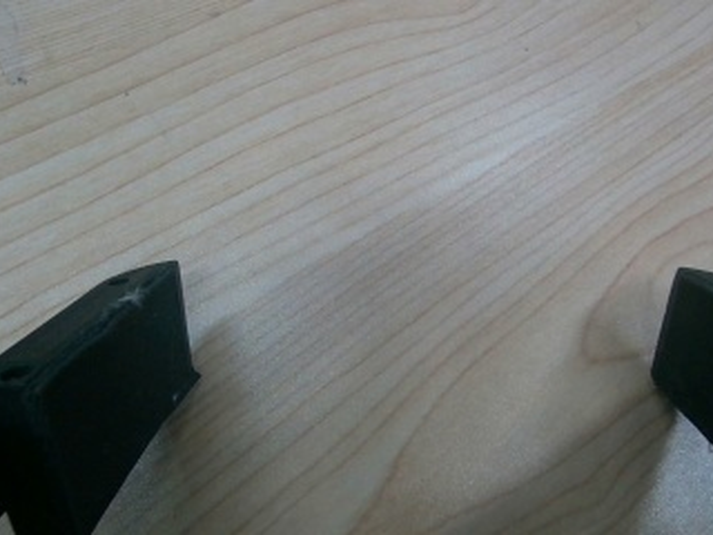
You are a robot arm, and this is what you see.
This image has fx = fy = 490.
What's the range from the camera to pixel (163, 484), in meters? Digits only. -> 0.110
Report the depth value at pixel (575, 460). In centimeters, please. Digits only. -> 11.9
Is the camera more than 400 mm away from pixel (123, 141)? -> No
